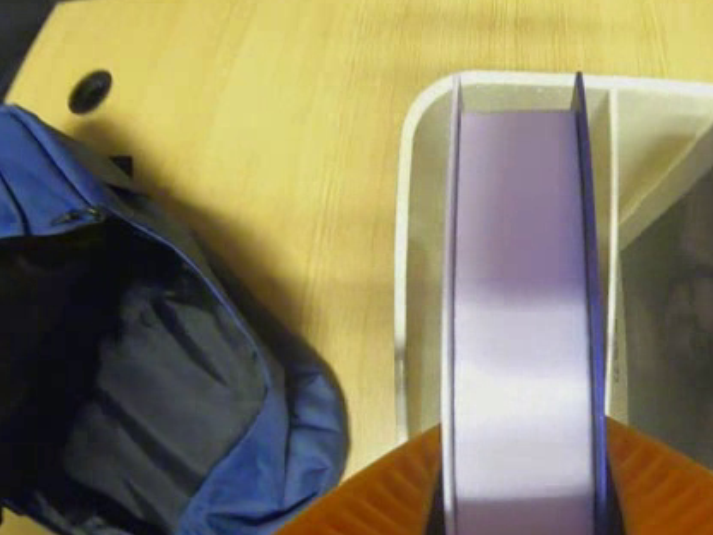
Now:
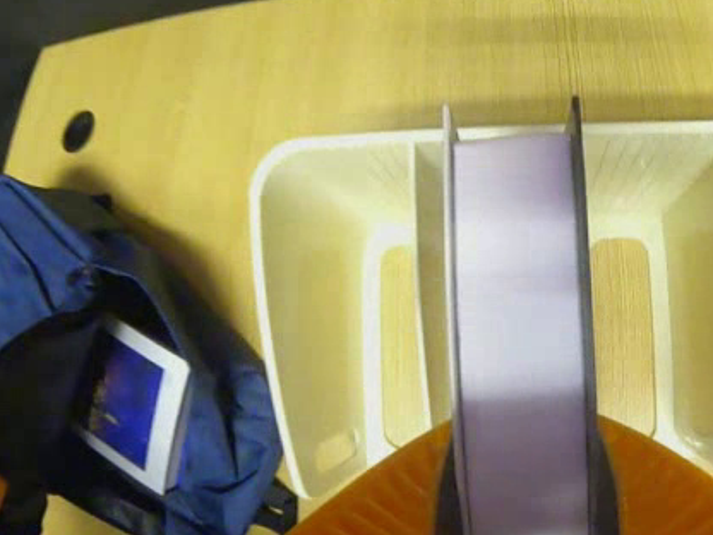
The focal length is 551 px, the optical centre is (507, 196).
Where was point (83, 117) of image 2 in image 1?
[98, 77]
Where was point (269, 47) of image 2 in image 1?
[338, 21]
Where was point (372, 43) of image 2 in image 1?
[456, 28]
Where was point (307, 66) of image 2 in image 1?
[382, 43]
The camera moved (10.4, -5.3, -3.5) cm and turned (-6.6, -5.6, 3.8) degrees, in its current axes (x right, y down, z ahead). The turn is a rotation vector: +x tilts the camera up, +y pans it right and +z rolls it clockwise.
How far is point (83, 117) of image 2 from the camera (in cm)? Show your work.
Same point in image 1: (98, 77)
Lens distortion: too large to triangulate
Depth ≈ 46.4 cm
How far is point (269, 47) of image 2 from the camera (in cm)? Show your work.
Same point in image 1: (338, 21)
Lens distortion: too large to triangulate
Depth ≈ 45.6 cm
